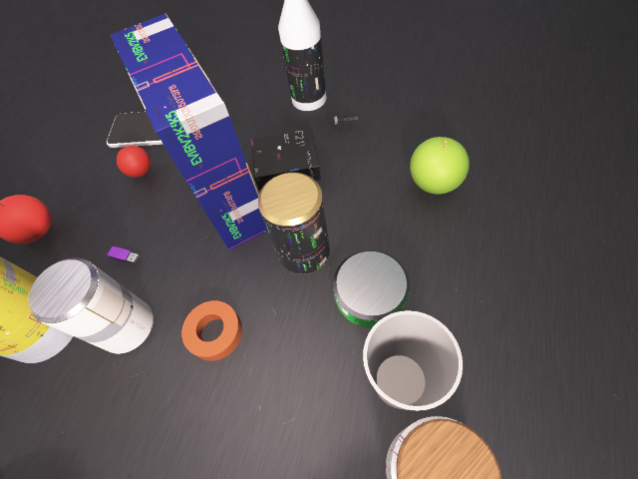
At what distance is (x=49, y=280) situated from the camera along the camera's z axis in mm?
363

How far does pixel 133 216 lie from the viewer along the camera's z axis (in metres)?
0.547

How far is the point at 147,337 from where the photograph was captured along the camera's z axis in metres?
0.450

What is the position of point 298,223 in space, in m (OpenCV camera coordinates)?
(-0.020, -0.016, 0.374)

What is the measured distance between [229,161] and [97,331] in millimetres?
215

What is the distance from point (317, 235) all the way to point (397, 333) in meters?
0.129

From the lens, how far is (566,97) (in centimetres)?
58.4

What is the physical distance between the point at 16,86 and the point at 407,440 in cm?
88.8

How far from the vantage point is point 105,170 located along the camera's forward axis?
1.957 ft

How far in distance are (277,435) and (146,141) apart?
476 millimetres

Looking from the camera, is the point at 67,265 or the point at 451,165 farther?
the point at 451,165

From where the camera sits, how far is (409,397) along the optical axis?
0.393 meters

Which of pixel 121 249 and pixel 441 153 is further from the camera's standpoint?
pixel 121 249

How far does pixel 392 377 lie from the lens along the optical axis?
404 millimetres

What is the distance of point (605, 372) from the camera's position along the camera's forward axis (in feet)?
1.285

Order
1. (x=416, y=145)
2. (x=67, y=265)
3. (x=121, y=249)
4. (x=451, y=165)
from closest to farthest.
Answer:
(x=67, y=265) → (x=451, y=165) → (x=121, y=249) → (x=416, y=145)

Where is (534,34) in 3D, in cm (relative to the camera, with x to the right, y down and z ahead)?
(37.3, -35.4, 66.4)

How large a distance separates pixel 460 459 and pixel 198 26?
0.837 meters

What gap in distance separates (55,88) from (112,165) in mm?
257

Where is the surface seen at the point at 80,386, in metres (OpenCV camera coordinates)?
(-0.269, 0.166, 0.433)

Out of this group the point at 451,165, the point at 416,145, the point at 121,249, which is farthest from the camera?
the point at 416,145

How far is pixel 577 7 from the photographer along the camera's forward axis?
0.690 m

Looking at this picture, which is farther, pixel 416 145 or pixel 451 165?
pixel 416 145
